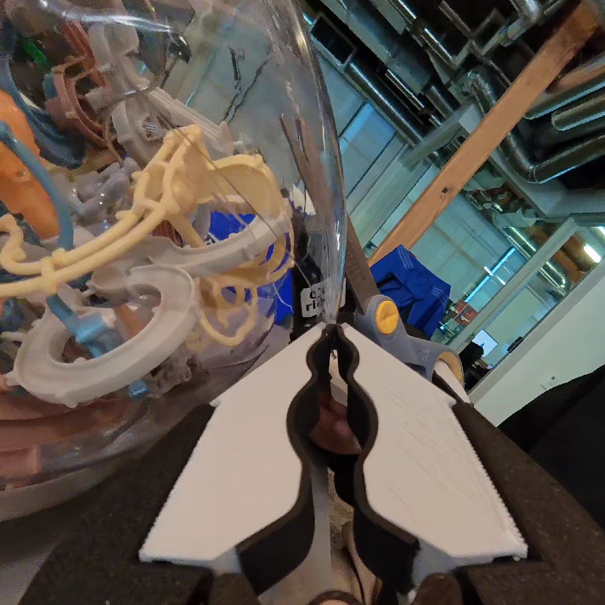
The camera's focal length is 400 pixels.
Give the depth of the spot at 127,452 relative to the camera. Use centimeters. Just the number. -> 14.4
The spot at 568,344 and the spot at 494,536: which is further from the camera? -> spot at 568,344
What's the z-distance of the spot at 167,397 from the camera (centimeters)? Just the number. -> 14.2
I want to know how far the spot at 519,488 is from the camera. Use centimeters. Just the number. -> 6.7
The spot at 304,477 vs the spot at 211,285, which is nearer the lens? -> spot at 304,477
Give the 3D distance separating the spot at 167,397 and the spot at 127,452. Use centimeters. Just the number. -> 2.6
